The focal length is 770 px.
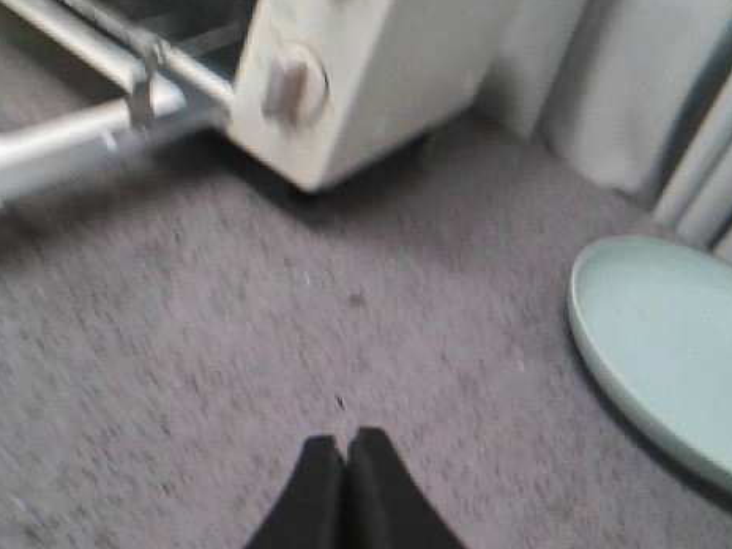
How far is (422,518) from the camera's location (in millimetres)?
87

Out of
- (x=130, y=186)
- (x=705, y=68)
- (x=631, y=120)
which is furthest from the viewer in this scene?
(x=631, y=120)

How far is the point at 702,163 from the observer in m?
0.572

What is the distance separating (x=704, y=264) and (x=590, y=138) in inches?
6.21

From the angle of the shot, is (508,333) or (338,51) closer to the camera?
(338,51)

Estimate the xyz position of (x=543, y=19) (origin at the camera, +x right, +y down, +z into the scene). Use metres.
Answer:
(0.135, -0.193, 0.594)

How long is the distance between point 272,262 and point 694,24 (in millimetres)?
367

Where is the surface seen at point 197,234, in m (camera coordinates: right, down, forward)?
(-0.086, -0.021, 0.393)

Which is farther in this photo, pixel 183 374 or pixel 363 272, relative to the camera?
pixel 363 272

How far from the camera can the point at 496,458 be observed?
350mm

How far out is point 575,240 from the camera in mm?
532

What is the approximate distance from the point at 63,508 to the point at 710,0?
0.522 m

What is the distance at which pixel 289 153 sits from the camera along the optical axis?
40.6 centimetres

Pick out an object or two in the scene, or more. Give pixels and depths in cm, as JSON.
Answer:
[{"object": "oven", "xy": [365, 60], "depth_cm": 36.5}]

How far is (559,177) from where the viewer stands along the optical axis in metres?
0.598

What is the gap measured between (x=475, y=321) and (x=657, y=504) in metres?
0.126

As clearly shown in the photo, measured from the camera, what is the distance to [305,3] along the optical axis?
1.202 feet

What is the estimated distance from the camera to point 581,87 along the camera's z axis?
2.038 feet
